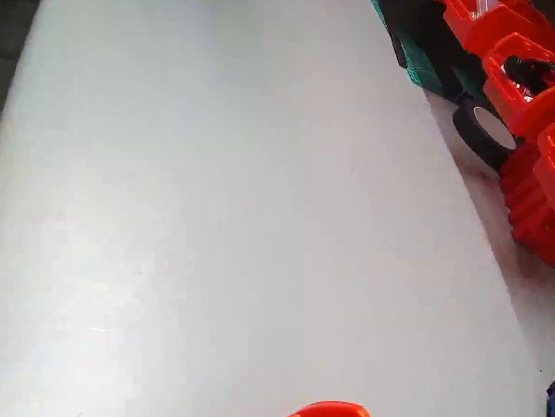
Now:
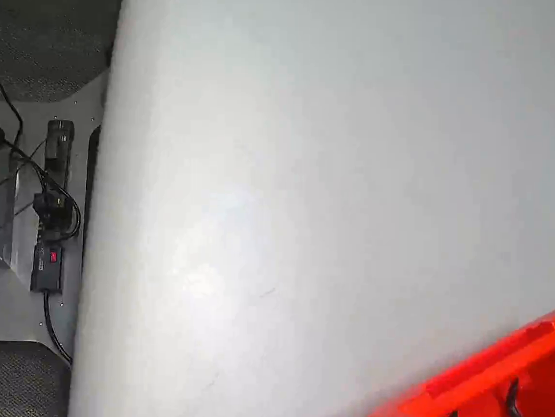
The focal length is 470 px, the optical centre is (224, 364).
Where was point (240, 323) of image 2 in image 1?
out of view
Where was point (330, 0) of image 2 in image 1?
[130, 208]
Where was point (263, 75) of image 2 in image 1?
[76, 263]
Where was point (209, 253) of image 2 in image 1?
[29, 390]
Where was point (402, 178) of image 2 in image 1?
[180, 332]
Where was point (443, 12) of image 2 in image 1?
[217, 211]
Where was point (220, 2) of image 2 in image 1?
[47, 210]
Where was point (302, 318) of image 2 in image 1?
out of view
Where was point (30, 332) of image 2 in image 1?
out of view
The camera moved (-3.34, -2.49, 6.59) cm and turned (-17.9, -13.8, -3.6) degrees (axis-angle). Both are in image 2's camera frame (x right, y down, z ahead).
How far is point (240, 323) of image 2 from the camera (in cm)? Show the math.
In image 1: out of view, so can't triangulate
Depth ≈ 18.0 cm
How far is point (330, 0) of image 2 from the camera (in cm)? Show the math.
In image 1: (130, 208)
Lens distortion: too large to triangulate
Depth ≈ 20.6 cm
